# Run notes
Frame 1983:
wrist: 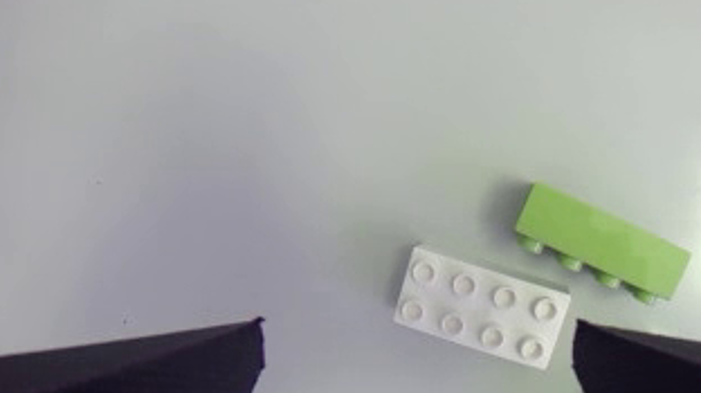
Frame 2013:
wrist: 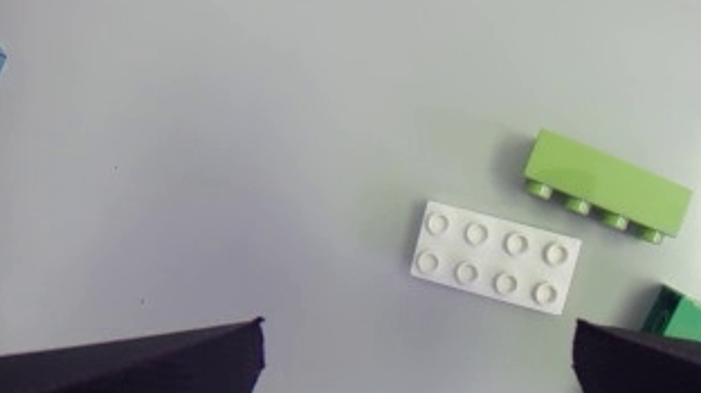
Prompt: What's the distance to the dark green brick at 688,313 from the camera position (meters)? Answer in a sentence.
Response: Its depth is about 0.153 m.

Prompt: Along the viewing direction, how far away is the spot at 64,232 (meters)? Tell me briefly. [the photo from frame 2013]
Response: About 0.306 m.

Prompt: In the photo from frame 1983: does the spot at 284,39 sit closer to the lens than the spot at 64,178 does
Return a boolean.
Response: true

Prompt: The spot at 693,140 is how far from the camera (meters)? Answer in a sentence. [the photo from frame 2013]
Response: It's 0.180 m away.

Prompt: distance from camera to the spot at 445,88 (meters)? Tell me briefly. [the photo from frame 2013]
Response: Around 0.219 m.

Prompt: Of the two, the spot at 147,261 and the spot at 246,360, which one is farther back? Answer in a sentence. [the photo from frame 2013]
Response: The more distant is the spot at 147,261.

